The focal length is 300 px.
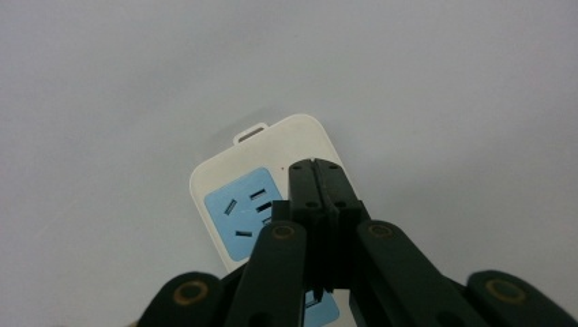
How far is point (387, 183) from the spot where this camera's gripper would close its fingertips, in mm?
61

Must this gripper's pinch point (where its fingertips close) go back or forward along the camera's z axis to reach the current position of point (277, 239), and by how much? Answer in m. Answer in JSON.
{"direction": "back", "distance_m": 0.044}

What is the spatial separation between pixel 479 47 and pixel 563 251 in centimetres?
11.2

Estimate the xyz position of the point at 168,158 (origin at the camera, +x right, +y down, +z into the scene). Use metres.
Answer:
(-0.071, -0.003, 0.172)

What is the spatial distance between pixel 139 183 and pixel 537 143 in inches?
8.55

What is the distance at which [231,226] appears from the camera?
0.451 feet

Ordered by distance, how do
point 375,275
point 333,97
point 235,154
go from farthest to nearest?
point 333,97, point 235,154, point 375,275

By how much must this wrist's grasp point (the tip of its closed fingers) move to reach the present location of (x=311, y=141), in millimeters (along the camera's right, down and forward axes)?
(1, -18, 21)

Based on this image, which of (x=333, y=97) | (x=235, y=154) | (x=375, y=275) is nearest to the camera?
(x=375, y=275)

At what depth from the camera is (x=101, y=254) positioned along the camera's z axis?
0.176 meters

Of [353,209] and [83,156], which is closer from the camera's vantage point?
[353,209]

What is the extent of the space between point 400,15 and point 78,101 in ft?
0.639

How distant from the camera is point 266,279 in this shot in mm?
56

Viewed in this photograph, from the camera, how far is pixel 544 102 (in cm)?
14.9

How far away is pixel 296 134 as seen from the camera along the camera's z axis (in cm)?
13.6

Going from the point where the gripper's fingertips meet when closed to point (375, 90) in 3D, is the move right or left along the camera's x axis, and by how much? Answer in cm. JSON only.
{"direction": "right", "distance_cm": 3.7}

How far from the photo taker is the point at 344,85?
16.1cm

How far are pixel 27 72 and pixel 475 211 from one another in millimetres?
274

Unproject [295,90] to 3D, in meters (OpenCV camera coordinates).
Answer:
(0.003, -0.041, 0.165)

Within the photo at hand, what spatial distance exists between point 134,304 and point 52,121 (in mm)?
122

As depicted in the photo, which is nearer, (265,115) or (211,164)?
(211,164)

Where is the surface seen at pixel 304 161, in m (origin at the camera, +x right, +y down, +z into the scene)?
(0.007, -0.001, 0.133)

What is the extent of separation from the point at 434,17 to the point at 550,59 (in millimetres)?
61

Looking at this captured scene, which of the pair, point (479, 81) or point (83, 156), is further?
point (83, 156)

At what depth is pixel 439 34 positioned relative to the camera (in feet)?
0.512

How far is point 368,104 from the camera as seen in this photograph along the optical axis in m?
0.160

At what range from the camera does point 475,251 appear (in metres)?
0.152
